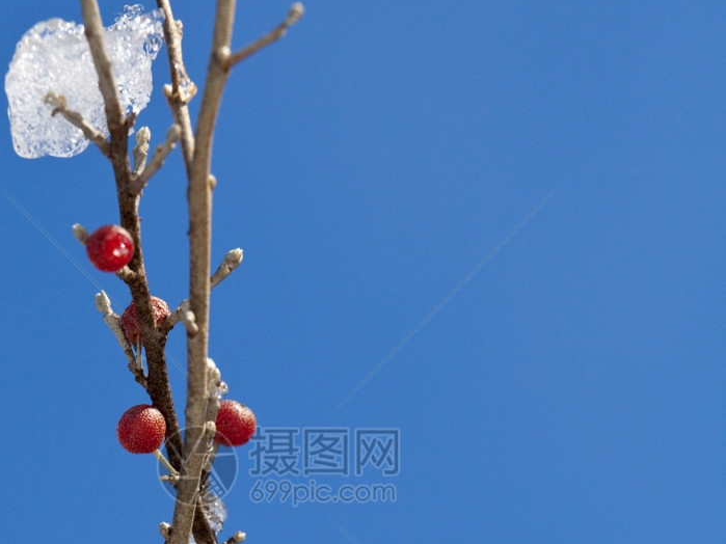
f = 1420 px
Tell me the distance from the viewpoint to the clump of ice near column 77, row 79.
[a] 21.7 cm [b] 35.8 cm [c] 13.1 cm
[a] 21.7 cm
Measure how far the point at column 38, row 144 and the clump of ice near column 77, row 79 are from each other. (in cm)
1.4 cm.
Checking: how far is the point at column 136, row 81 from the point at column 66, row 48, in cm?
1.2 cm.
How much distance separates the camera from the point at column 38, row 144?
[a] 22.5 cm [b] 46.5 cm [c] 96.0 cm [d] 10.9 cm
[a] 22.5 cm
